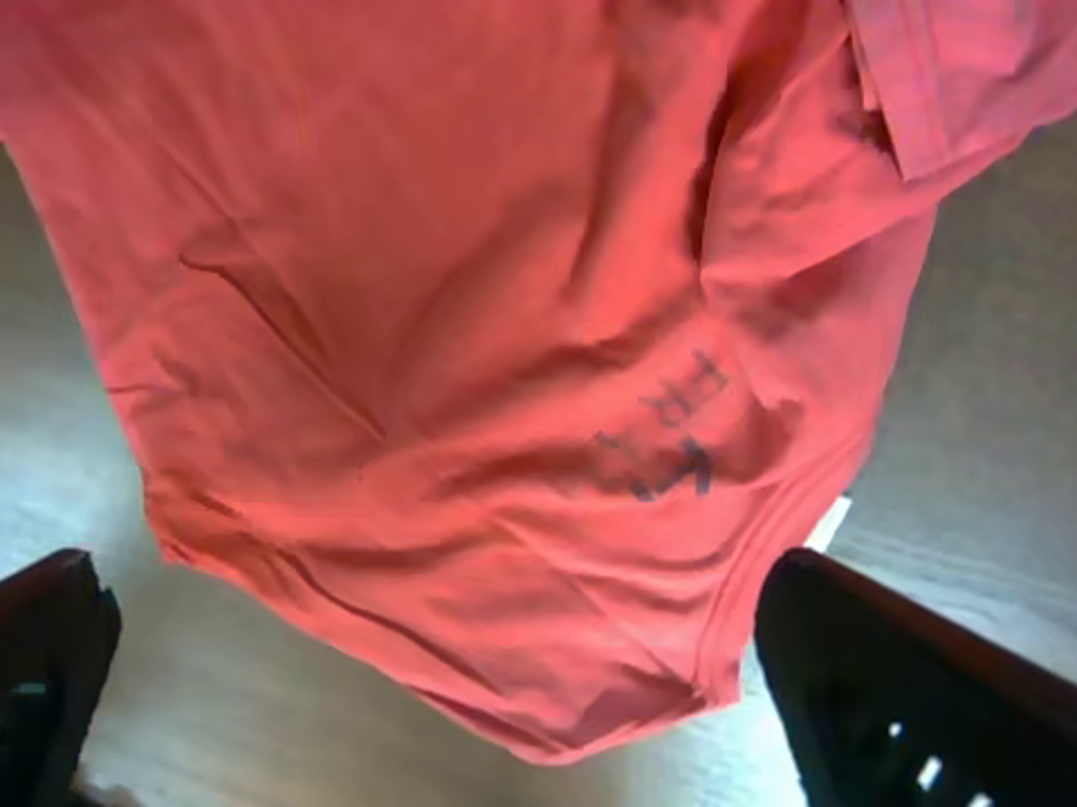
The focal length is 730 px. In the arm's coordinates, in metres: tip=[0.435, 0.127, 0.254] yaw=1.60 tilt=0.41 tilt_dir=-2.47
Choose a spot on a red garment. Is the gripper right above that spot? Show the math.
Red garment: at (492, 245)
Where the gripper would land: (574, 417)
Error right in the image ≈ -0.040 m
Error up in the image ≈ 0.081 m
Image right, in the arm's axes = (cos(yaw), sin(yaw)) = (cos(1.60), sin(1.60)) = (-0.029, 1.000)
Image up, in the arm's axes = (-sin(yaw), cos(yaw)) = (-1.000, -0.029)
Move = error right × image right + error up × image up = -0.040 × (-0.029, 1.000) + 0.081 × (-1.000, -0.029) = (-0.080, -0.042) m
New position = tip + move = (0.435, 0.127) + (-0.080, -0.042) = (0.355, 0.085) m
Length of the move = √((-0.080)² + (-0.042)²) = 0.090 m
Lined up (within 0.02 m)? 0.090 ≥ 0.02, so no
